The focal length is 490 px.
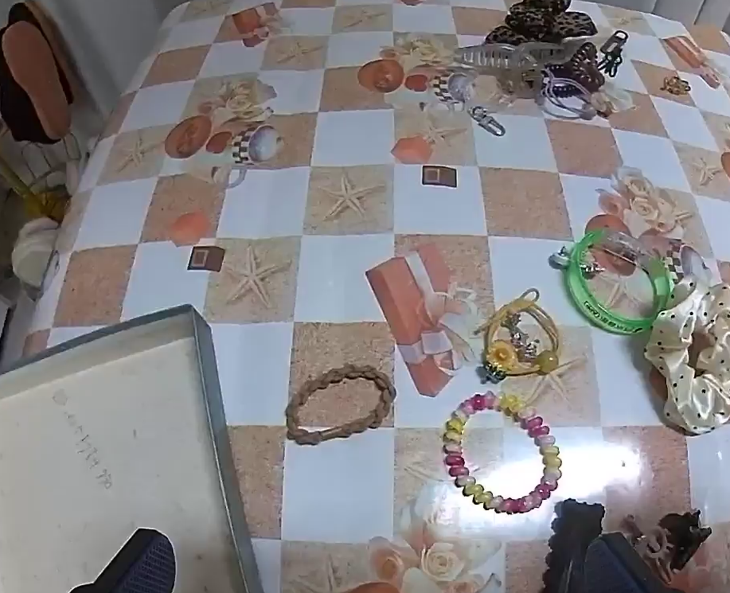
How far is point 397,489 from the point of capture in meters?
0.258

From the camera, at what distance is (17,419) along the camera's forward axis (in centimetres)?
28.0

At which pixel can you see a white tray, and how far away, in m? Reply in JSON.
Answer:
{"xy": [93, 485], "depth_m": 0.257}

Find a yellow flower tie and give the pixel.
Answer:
[520,339]

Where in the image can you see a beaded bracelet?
[501,453]

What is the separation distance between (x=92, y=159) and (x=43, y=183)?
0.823 meters

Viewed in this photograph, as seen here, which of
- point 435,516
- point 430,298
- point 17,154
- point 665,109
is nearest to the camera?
point 435,516

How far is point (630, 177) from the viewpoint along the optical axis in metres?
0.359

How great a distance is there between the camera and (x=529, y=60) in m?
0.390

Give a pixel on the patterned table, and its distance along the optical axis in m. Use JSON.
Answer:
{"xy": [531, 199], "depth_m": 0.348}

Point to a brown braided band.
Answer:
[339,401]

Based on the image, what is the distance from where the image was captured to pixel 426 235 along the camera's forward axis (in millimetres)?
335

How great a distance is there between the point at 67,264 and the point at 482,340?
317 mm

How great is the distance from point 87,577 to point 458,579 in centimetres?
22.6

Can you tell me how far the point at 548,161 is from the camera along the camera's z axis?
0.366m

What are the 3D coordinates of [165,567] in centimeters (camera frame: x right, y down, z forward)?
(-4.6, 5.9, 9.2)

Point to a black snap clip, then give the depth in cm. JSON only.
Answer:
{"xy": [567, 569], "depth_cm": 22.4}

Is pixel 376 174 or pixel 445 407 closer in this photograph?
pixel 445 407

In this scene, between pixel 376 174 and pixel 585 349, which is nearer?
pixel 585 349

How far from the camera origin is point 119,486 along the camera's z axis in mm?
257

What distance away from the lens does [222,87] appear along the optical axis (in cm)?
42.5

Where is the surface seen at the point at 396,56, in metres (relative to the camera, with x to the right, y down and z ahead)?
(0.029, -0.234, 0.436)

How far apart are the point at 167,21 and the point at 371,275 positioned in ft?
1.521
